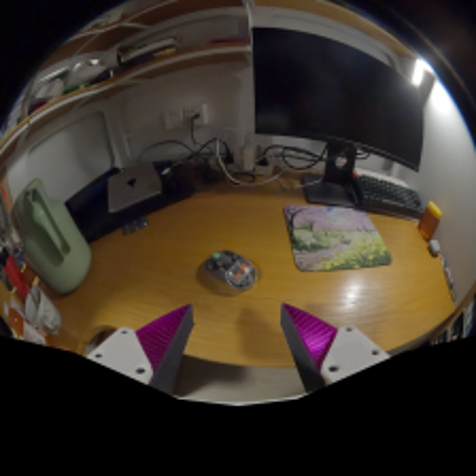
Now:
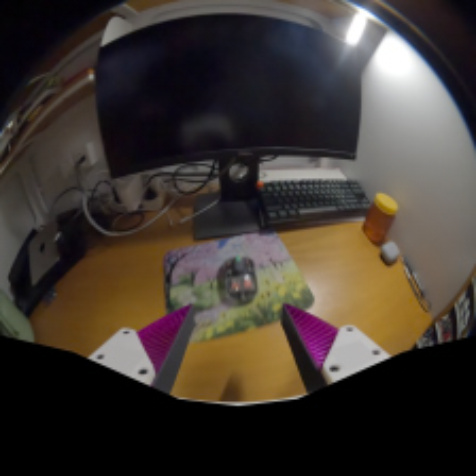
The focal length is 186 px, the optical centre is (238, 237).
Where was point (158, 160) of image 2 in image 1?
[301, 132]
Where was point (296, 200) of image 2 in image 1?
[379, 192]
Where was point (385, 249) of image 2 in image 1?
[432, 243]
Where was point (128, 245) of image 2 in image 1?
[245, 195]
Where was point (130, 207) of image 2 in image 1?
[248, 166]
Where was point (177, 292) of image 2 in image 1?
[299, 233]
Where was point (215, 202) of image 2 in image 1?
[319, 181]
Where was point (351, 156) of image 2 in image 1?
[415, 168]
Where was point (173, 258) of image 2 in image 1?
[291, 210]
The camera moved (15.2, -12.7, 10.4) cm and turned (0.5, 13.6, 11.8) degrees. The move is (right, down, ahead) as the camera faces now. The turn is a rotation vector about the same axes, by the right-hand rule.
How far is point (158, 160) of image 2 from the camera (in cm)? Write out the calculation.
Match in image 1: (301, 132)
Lens distortion: too large to triangulate
Depth by eye ≈ 30.1 cm
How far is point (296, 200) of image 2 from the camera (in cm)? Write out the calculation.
Match in image 1: (379, 192)
Lens distortion: too large to triangulate
Depth by eye ≈ 44.0 cm
